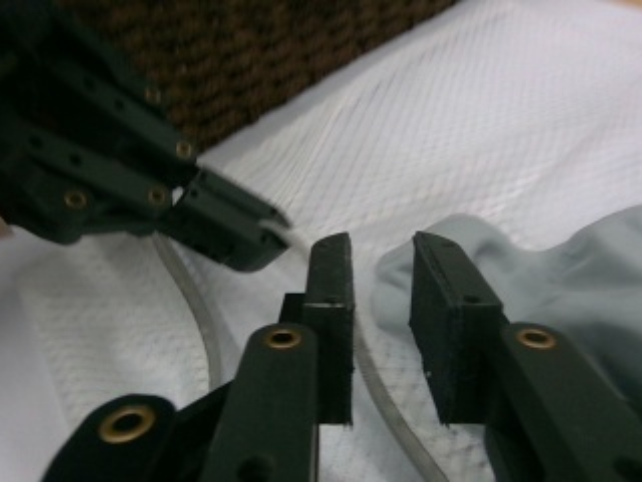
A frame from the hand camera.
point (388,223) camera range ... 21.2 centimeters.
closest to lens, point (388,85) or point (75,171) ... Point (75,171).
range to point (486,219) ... 20.6 centimeters.
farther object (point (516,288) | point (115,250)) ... Point (115,250).
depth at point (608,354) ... 13.8 centimeters.
